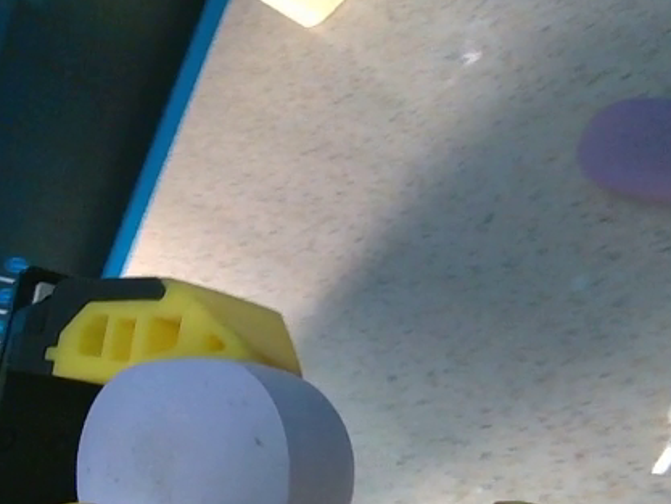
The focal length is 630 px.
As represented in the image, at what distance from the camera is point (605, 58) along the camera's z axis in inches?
12.94

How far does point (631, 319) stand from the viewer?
0.284 metres

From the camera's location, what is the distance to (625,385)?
0.911 feet

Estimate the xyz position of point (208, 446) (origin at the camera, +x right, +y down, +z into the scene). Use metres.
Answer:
(-0.022, 0.034, 0.105)

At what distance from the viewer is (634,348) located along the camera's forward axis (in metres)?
0.280

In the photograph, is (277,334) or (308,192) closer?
(277,334)

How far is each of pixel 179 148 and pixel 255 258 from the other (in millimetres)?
197

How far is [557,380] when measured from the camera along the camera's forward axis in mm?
299

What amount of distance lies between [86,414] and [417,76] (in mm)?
317

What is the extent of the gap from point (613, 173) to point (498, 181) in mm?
77

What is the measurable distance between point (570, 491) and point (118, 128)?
575mm

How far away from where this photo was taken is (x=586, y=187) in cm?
31.6

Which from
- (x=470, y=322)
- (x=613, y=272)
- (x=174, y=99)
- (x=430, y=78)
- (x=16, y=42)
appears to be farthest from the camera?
(x=174, y=99)

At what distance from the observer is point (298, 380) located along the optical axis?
0.374 feet

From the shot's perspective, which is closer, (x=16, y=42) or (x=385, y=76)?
(x=385, y=76)

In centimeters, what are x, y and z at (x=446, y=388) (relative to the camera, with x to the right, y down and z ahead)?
(5.9, 7.4, 33.9)

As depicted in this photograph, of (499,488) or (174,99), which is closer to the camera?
(499,488)

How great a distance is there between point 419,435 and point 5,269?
0.502 meters

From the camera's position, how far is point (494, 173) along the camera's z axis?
35.6 centimetres

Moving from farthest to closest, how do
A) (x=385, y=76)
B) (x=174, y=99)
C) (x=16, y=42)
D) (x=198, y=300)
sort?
(x=174, y=99) > (x=16, y=42) > (x=385, y=76) > (x=198, y=300)

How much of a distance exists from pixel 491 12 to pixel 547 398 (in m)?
0.228

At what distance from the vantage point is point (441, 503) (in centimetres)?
32.2

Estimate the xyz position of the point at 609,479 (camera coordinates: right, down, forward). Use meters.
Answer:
(0.117, 0.097, 0.271)
